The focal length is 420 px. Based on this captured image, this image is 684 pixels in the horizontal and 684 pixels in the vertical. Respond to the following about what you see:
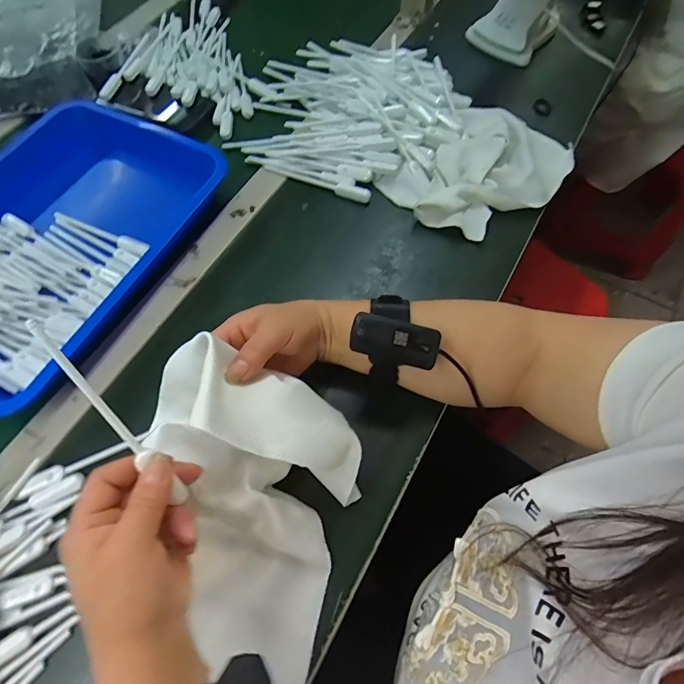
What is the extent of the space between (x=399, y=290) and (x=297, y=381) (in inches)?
6.98

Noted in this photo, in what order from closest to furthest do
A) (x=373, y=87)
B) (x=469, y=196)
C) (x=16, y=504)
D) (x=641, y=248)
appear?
(x=16, y=504) → (x=469, y=196) → (x=373, y=87) → (x=641, y=248)

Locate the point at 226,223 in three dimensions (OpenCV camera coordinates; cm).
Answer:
(-13.9, -14.2, 50.1)

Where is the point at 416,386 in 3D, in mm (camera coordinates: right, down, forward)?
(68, 41, 382)

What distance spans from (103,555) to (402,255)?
0.384 metres

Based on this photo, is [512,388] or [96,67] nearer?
[512,388]

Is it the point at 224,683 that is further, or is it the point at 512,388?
the point at 512,388

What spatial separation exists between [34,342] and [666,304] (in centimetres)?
154.5

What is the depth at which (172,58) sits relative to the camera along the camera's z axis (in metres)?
0.640

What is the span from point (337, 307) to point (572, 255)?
116.4cm

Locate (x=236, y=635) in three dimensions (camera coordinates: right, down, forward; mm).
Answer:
(-80, 221, 315)

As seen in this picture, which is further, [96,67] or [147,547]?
[96,67]

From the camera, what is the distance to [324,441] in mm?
324

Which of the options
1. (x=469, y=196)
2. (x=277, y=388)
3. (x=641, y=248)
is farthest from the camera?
(x=641, y=248)

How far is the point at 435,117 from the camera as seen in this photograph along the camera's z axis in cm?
53.0

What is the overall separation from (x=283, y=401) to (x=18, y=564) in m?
0.256

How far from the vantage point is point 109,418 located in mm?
255

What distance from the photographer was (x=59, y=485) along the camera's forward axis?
0.367 m

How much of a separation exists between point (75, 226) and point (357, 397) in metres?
0.396

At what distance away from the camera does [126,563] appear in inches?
9.22

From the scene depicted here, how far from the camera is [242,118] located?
58.8 cm

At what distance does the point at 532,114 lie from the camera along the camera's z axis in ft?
1.858

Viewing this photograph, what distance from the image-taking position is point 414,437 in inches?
15.60
